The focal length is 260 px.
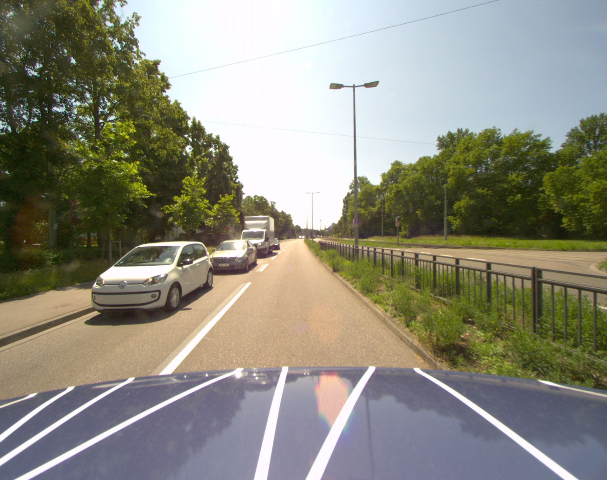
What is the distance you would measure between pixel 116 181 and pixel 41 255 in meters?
5.29

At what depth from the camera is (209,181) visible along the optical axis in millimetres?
36949

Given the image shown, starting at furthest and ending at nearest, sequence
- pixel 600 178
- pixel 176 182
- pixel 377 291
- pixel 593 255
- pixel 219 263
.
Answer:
1. pixel 600 178
2. pixel 176 182
3. pixel 593 255
4. pixel 219 263
5. pixel 377 291

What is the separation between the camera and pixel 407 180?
212 feet

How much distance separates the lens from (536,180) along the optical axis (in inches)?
1928

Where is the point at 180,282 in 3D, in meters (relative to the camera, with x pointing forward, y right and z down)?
(5.59, -2.80, 0.95)

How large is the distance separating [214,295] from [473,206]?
5847cm

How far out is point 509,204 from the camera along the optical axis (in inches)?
2056

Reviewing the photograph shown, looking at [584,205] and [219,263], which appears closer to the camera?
[219,263]

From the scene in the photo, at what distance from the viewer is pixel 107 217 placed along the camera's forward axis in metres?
10.2

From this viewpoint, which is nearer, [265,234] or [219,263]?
[219,263]

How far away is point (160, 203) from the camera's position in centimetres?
2399

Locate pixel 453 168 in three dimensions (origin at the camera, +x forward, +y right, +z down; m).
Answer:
(56.89, 31.51, -15.19)

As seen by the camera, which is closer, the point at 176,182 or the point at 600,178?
the point at 176,182

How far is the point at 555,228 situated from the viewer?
50.0m

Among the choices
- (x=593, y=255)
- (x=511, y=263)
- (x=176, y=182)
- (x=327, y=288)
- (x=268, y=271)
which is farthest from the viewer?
(x=176, y=182)

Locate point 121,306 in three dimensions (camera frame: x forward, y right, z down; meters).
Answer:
(4.64, -3.50, 1.27)

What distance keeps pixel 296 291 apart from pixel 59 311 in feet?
18.8

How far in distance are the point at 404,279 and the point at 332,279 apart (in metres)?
3.15

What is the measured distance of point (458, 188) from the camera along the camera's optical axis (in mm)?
61517

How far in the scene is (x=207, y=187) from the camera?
127 ft

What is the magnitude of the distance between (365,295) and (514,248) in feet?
83.2

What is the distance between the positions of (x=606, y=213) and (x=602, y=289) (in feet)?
124
